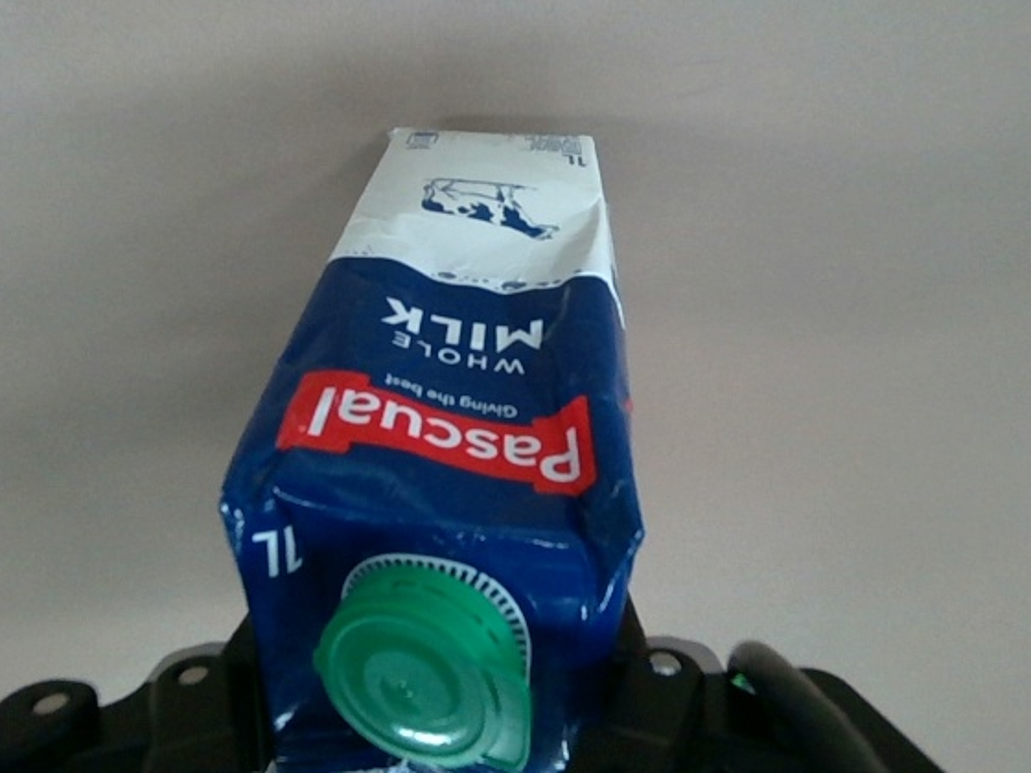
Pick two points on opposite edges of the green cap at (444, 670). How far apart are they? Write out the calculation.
Physical size ≈ 2.9 cm
Opposite edges: (321, 639), (528, 691)
Size in pixels = sqrt((528 - 321)^2 + (691 - 639)^2) = 213 px
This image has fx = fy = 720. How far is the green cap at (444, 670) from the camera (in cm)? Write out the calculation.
Distance = focal length * physical size / size in pixels = 720 * 2.9 / 213 = 9.8 cm
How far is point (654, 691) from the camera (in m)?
0.11
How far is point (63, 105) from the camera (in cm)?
27.7
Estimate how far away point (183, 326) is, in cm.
32.0
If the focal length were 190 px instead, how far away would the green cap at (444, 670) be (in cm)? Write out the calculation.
Distance = focal length * physical size / size in pixels = 190 * 2.9 / 213 = 2.6 cm
